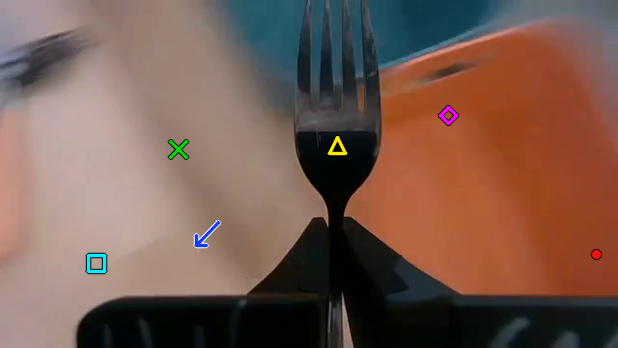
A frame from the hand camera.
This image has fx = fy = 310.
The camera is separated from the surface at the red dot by 0.242 metres.
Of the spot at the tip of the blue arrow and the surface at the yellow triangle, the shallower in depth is the surface at the yellow triangle.
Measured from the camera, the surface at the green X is 0.263 metres away.
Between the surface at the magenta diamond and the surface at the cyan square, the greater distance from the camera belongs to the surface at the magenta diamond.
